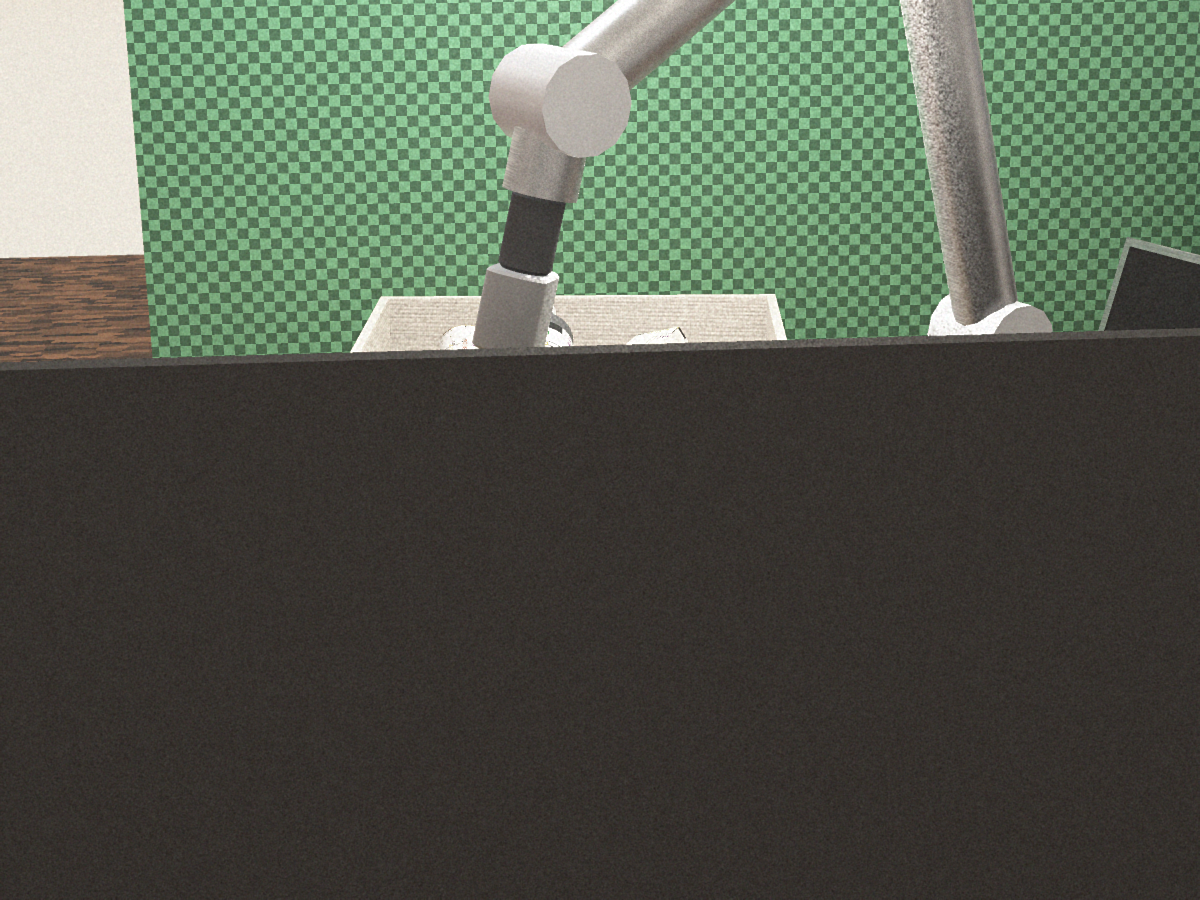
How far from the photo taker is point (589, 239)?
7.628 feet

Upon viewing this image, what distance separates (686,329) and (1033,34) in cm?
59.3

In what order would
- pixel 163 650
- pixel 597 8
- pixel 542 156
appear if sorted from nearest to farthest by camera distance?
1. pixel 163 650
2. pixel 542 156
3. pixel 597 8

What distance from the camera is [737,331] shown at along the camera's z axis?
203.6 centimetres

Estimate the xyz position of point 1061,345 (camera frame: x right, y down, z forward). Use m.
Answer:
(0.301, -0.068, 1.309)

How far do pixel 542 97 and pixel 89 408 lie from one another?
0.385 m

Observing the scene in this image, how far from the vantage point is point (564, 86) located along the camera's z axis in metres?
1.418

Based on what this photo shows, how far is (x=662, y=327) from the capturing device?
6.680 ft

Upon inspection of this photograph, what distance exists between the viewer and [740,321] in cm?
203.2

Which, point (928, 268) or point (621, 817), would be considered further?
point (928, 268)

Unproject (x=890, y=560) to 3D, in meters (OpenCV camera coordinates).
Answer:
(0.195, 0.074, 1.347)

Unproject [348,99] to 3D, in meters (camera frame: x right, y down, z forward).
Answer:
(-0.283, -0.394, 2.258)

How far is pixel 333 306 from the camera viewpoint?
232.9 centimetres

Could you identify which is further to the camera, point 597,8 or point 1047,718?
point 597,8

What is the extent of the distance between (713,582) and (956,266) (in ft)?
1.640

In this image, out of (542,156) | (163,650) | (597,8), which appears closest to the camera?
(163,650)

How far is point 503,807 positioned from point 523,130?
482 mm

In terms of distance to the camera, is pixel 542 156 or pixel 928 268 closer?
pixel 542 156

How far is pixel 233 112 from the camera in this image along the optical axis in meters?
2.254

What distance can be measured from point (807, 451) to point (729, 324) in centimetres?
72.5

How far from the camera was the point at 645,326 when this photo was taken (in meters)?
2.036

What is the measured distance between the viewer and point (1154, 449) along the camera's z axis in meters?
1.336

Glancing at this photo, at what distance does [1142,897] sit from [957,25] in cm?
69.4
